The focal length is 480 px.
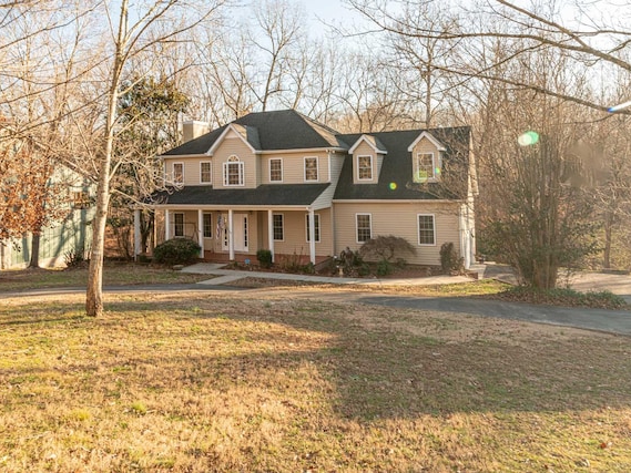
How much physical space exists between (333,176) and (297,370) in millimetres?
18027

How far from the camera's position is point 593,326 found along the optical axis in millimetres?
12118

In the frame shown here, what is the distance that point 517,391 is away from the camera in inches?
261

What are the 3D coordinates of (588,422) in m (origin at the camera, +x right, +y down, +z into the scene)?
(3.20, 2.19, 5.67)

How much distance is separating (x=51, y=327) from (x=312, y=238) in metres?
13.2

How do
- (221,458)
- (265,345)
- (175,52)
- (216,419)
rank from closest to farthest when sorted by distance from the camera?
1. (221,458)
2. (216,419)
3. (265,345)
4. (175,52)

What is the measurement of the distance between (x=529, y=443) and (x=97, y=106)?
1176cm

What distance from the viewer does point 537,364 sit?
26.1 feet

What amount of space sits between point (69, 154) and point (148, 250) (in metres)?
19.9

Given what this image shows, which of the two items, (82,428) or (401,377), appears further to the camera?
(401,377)

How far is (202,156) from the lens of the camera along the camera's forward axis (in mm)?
26349

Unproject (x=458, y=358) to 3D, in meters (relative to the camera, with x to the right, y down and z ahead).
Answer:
(2.41, 2.06, 8.10)

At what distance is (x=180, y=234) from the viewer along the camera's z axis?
2733 cm

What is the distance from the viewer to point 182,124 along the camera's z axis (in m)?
30.3

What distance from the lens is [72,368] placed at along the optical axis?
681 centimetres

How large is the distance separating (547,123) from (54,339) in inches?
592

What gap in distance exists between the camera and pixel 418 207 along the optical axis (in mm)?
22382

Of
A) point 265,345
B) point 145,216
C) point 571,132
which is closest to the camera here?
point 265,345

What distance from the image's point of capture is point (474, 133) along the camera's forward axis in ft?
71.8

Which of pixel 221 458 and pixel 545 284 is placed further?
pixel 545 284

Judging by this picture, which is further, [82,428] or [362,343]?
[362,343]

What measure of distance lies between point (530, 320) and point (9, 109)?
12725 mm

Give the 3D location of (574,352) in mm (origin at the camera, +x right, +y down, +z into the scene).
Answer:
(4790, 2151, 8910)
